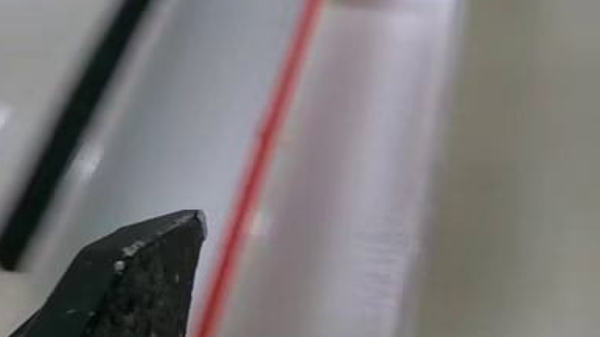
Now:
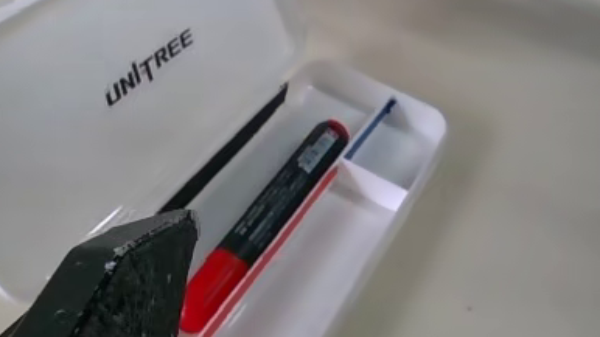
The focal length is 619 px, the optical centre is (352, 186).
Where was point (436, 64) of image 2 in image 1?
out of view
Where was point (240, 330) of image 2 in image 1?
[269, 275]
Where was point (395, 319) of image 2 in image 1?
[517, 164]
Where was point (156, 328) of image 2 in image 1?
on the gripper
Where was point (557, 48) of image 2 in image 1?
out of view
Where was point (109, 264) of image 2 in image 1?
on the gripper
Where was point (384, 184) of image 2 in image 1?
out of view
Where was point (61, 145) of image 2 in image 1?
out of view
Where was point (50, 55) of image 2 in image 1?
out of view
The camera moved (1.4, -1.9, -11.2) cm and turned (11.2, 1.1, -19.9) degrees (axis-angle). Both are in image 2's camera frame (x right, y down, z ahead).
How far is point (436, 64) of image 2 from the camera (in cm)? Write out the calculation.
Same point in image 1: out of view, so can't triangulate
Depth by eye ≈ 37.8 cm
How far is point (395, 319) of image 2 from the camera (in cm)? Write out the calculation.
Same point in image 1: (517, 164)
Lens distortion: small
Without the rotation = (517, 164) rotated by (-11.2, -1.1, 19.9) degrees = (484, 340)
Shift in x = 484 - 395 = 89 px
Pixels from centre = 484 - 352 = 132 px
Depth = (focal length * move right - pixels from centre * move ahead) / shift = (619 * 1.4 - 132 * (-11.2)) / 89 = (866.6 - (-1478.4)) / 89 = 2345 / 89 = 26.3 cm
